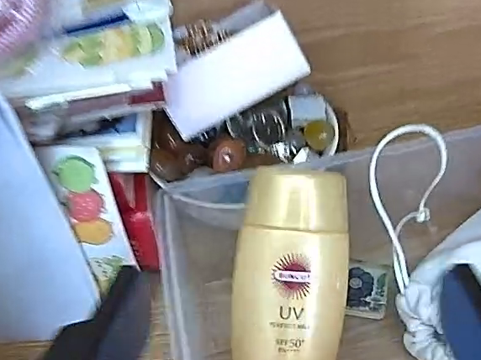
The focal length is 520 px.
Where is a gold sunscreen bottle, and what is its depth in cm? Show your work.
Position in the image: (290, 271)
Endpoints: (233, 284), (345, 293)
Span in the image = sqrt((345 - 233)^2 + (293 - 284)^2) = 112 px
True span ≈ 4.7 cm
Depth = focal length * true span / span in the image = 520 * 4.7 / 112 = 21.8 cm
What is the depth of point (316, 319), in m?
0.207
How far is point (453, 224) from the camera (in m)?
0.289
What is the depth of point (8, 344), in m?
0.236
